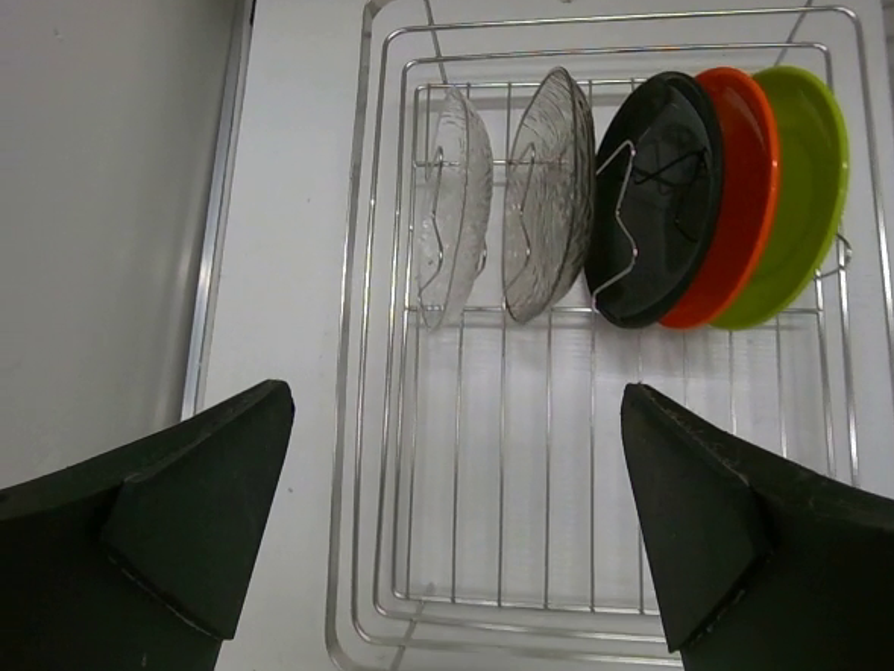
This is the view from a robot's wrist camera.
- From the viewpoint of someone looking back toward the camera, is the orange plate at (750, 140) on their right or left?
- left
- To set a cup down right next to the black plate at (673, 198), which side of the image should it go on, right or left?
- right
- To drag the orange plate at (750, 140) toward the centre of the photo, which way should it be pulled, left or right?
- left
